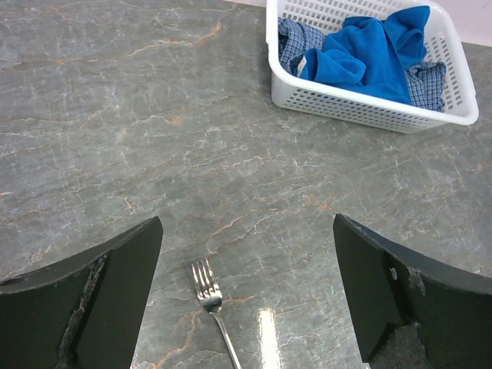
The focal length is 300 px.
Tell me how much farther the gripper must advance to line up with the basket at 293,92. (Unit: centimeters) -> Still 29.5 centimeters.
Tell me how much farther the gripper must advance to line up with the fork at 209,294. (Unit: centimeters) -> Still 5.2 centimeters.
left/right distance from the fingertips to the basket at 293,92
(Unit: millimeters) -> Around 63 millimeters to the right.
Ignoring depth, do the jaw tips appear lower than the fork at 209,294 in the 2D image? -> No.
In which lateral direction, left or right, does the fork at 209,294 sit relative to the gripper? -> Confirmed: left.
